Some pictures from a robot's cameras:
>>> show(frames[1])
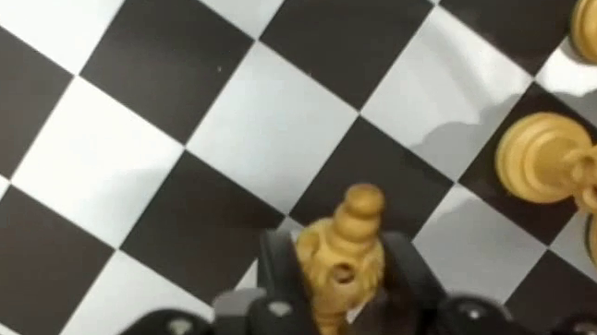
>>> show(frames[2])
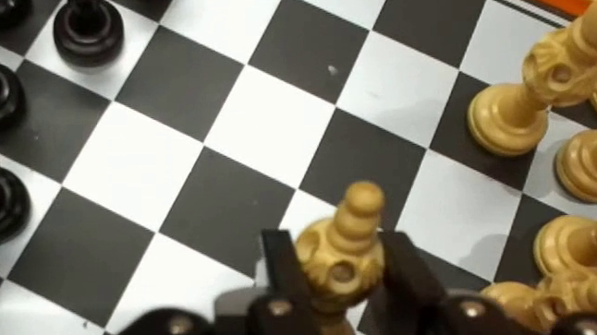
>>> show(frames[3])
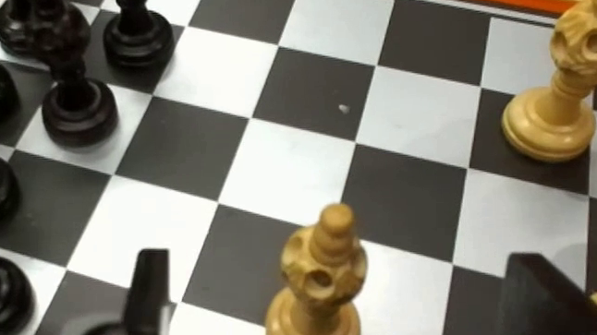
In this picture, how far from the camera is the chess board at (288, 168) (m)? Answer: 0.243
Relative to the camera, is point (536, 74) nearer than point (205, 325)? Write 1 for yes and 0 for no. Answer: 0
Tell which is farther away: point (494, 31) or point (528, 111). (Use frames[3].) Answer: point (494, 31)
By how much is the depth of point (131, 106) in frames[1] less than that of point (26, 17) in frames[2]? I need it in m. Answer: 0.058
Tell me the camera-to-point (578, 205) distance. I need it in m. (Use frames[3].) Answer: 0.241
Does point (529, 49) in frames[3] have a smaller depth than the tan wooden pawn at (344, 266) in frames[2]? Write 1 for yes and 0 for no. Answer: 0
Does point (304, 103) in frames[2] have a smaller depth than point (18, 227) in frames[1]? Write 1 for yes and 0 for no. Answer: 0
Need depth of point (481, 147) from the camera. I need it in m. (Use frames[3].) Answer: 0.253
